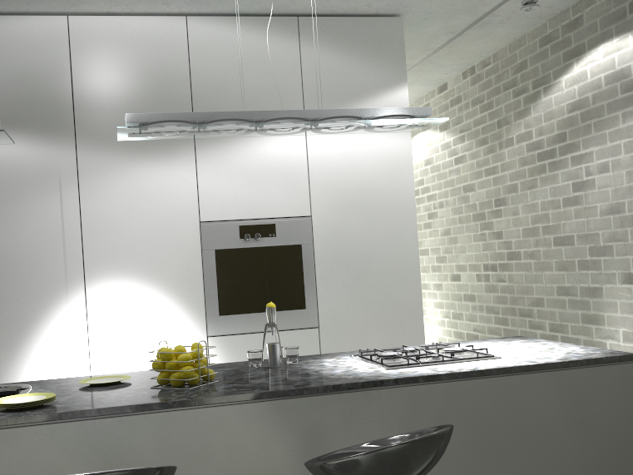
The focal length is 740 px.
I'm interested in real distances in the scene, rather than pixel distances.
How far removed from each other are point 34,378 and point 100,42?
2.02 meters

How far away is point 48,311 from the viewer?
4212 millimetres

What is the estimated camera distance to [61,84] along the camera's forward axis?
4.30m

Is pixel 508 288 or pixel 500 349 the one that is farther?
pixel 508 288

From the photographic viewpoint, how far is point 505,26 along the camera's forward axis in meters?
5.31

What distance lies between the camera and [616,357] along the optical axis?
296cm

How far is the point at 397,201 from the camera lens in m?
4.79

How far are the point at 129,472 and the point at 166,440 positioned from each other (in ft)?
2.14

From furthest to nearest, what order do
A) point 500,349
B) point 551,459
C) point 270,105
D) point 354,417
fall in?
point 270,105 > point 500,349 > point 551,459 > point 354,417

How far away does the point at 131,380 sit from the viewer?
3062 millimetres

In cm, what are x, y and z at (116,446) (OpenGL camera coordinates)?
(-68, -71, -246)

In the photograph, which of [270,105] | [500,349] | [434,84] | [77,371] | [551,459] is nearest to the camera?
[551,459]

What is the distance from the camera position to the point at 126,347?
431cm

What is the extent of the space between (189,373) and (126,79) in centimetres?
230

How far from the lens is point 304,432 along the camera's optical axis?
103 inches

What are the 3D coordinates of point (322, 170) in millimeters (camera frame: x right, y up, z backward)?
(35, 424, -4672)

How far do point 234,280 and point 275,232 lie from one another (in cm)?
39

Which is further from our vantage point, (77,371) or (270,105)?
(270,105)

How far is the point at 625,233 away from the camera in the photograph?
4.56 meters

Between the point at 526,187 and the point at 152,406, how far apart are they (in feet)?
12.8

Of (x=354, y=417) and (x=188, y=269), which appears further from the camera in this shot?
(x=188, y=269)

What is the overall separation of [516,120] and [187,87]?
2.60 metres

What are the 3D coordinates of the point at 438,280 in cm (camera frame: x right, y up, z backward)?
(118, -42, -722)
